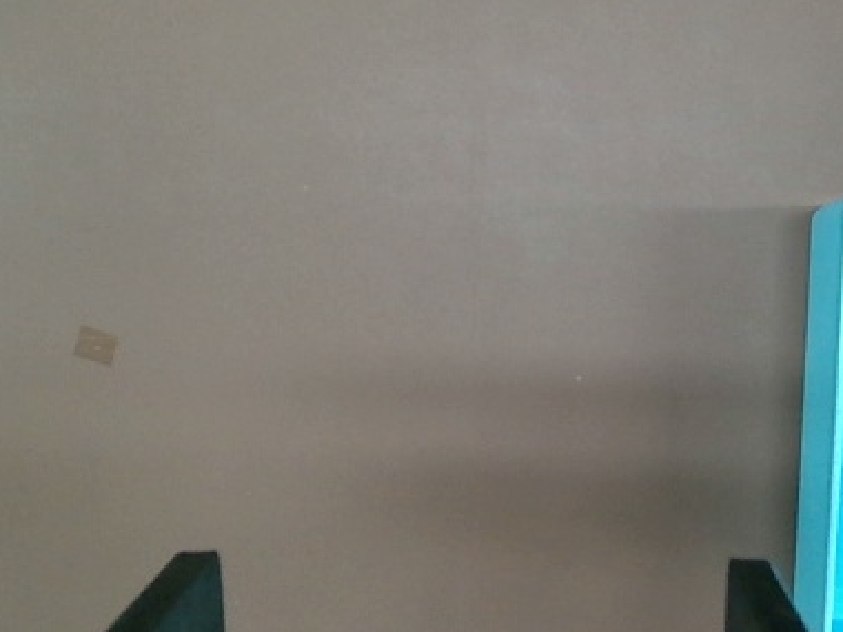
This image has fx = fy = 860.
Query: Along the gripper's forward direction, how far do the fingertips have left to the bin at column 821, row 440?
a. 25 cm b. 38 cm
Result: b. 38 cm
Query: how far sideways is the bin at column 821, row 440 from the tool tip
a. left by 20 cm b. right by 20 cm
Result: b. right by 20 cm
